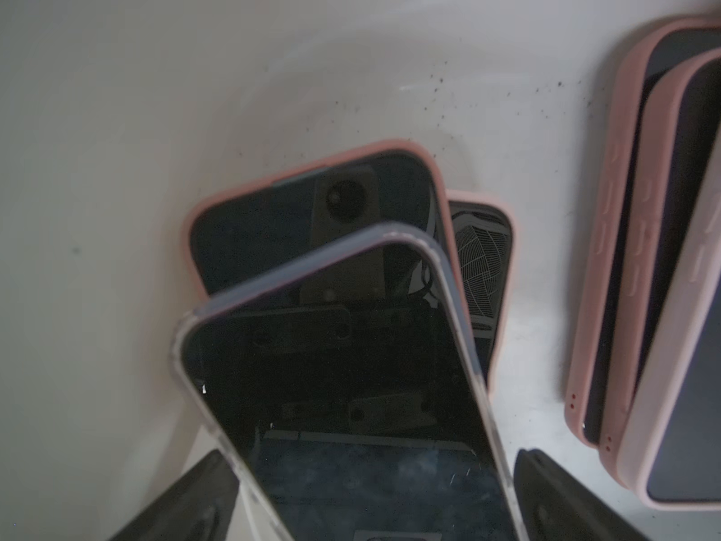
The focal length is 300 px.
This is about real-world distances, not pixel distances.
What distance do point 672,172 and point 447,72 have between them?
74 mm

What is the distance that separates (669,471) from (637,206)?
9.0 centimetres

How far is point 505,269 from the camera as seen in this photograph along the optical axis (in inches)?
4.01

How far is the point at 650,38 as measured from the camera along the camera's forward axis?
0.095 meters

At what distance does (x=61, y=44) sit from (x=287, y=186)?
0.090 meters

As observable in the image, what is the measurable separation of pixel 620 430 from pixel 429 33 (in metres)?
0.148

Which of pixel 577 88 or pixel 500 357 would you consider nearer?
pixel 577 88

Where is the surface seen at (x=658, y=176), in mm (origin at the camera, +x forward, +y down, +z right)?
(92, -27, 91)

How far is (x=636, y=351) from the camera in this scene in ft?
0.337

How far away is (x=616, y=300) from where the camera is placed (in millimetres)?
108

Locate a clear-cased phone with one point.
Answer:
[344, 374]

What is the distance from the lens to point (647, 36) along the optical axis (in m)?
0.100

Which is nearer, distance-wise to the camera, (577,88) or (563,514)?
(563,514)

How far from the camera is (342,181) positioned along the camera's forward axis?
8.4 cm

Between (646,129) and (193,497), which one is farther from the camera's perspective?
(646,129)

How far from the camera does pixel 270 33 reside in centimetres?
10.1

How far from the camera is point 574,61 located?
105mm

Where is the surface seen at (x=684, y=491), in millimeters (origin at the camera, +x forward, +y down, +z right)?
(105, 77, 120)
